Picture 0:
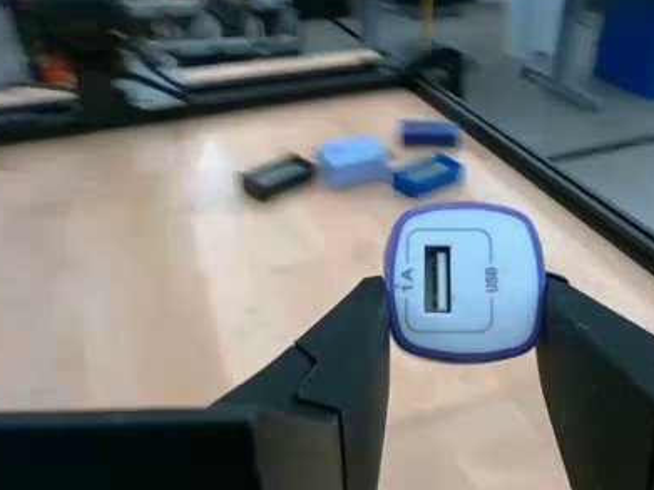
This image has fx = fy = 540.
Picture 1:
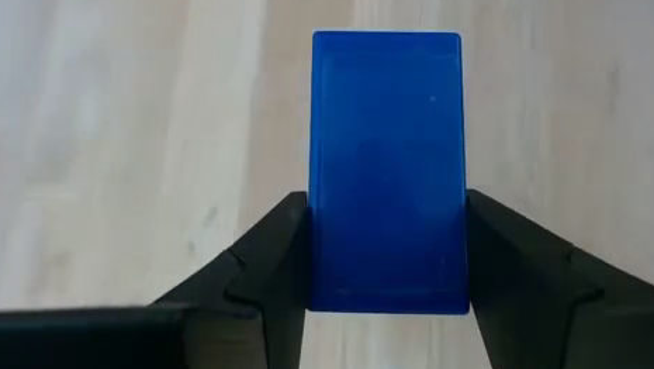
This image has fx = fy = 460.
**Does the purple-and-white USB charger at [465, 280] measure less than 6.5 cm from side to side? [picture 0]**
Yep.

